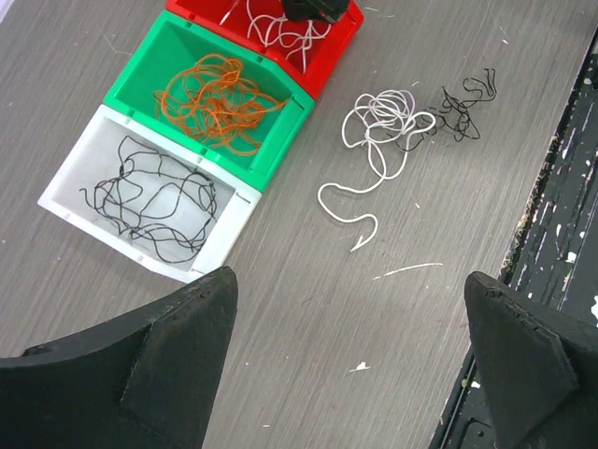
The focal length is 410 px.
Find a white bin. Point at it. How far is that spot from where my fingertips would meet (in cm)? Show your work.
Where the fingertips would meet: pixel (349, 275), depth ~ 14.9 cm
White bin: pixel (90, 166), depth ~ 42.0 cm
Forward = object depth - fingertip depth = 42.0 - 14.9 = 27.1 cm
Right of the fingertips ~ -27.6 cm
Down from the fingertips ~ -8.2 cm
Straight-line distance = sqrt(forward**2 + right**2 + down**2) = sqrt(27.1**2 + (-27.6)**2 + (-8.2)**2) = 39.5 cm
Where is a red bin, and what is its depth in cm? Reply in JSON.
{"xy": [319, 70], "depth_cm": 45.2}
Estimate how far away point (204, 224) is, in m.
0.46
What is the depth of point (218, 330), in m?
0.13
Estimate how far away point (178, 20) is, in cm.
42.5
